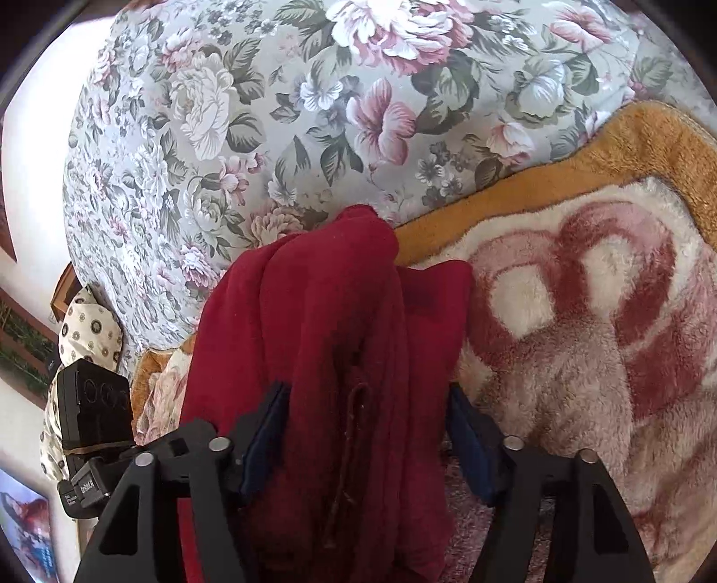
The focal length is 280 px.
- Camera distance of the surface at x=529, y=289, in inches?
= 4.6
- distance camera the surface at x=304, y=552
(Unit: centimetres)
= 6.6
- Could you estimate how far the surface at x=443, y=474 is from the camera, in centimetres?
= 8.9
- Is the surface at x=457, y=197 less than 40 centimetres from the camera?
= Yes
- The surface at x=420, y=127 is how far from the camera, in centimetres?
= 16.7
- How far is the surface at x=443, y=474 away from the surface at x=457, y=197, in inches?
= 7.8
